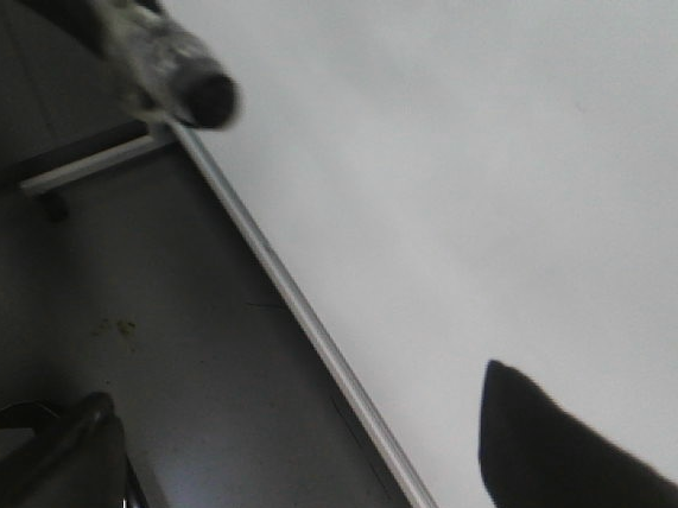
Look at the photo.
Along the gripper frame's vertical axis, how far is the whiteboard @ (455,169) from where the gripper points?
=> Up 0.006 metres.
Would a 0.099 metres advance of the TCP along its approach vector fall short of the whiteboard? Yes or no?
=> Yes.
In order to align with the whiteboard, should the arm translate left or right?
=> Right.
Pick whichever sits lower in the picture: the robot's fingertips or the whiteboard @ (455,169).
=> The robot's fingertips.
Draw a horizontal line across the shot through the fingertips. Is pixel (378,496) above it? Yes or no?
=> No.
